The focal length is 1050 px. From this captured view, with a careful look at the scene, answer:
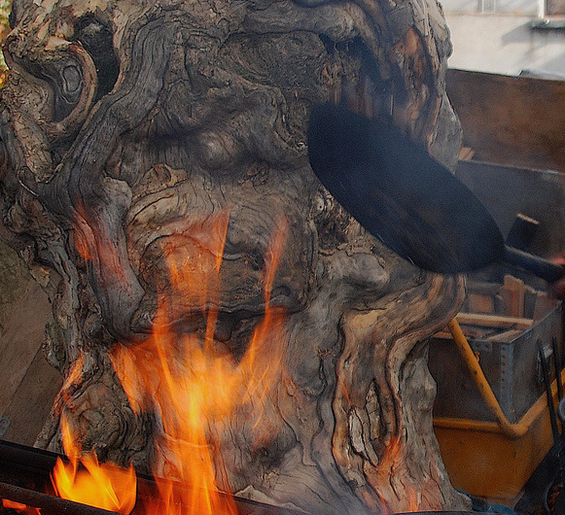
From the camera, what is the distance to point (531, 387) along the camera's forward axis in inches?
172

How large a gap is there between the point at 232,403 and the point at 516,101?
9.14 feet

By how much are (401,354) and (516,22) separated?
12.0 metres

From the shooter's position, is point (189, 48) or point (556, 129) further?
point (556, 129)

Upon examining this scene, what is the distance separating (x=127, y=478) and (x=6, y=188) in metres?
0.96

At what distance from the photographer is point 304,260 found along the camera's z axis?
3209 mm

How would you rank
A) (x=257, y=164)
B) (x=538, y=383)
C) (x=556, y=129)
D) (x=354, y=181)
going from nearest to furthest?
(x=354, y=181)
(x=257, y=164)
(x=538, y=383)
(x=556, y=129)

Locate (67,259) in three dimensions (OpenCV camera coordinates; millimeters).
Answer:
(-671, 8, 3336)

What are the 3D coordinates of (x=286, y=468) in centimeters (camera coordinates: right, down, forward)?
(1, 67, 335)

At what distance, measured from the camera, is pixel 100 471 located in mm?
3093

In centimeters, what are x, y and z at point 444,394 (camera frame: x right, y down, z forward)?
(65, 54, 417)

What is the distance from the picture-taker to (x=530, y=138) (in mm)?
5416

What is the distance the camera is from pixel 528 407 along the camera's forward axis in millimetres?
4361

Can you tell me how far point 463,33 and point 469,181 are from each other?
35.2ft

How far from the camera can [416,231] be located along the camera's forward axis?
2.73 m

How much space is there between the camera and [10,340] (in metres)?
5.29

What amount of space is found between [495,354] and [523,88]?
1.84 metres

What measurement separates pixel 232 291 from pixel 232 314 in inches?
3.5

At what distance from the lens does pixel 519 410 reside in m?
4.28

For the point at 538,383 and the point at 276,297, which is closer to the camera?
the point at 276,297

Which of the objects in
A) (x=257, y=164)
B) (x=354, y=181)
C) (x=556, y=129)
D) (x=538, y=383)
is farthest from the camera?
(x=556, y=129)

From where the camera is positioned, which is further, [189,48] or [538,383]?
[538,383]

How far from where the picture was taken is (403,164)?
2.68 metres
